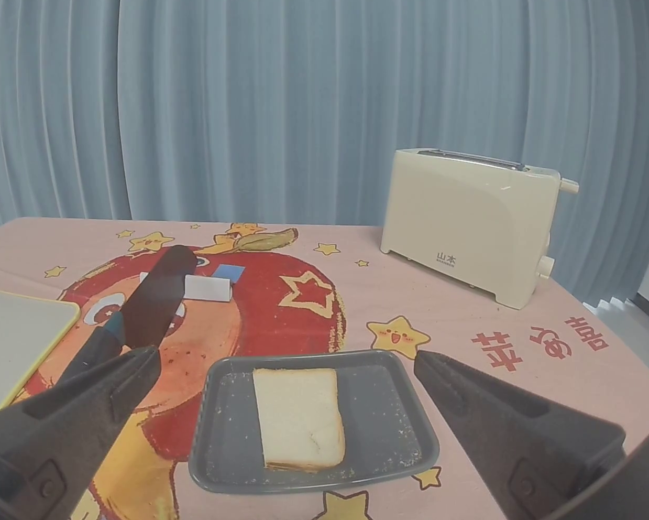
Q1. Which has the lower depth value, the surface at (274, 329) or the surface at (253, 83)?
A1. the surface at (274, 329)

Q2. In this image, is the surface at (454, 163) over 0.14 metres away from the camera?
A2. yep

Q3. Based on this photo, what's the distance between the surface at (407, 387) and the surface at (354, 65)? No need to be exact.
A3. about 0.93 metres

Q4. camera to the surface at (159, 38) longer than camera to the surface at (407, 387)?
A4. yep

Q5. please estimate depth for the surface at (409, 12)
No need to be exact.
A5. about 0.68 metres

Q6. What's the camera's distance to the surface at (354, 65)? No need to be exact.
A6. about 0.77 metres

